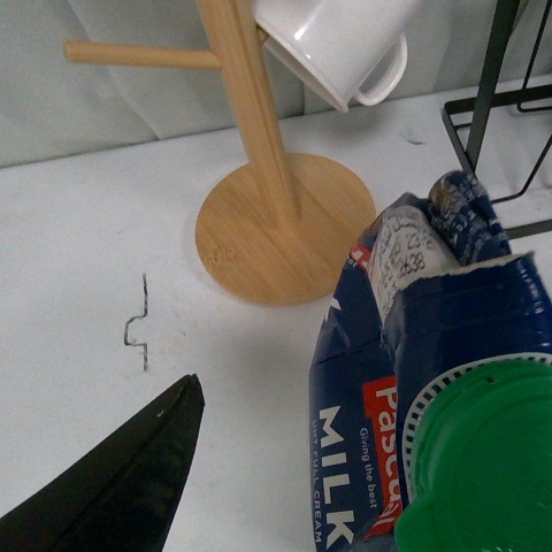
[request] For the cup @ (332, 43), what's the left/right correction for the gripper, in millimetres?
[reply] Close to 12 millimetres to the left.
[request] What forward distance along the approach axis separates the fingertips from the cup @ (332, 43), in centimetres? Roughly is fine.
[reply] That'd be 15 centimetres.
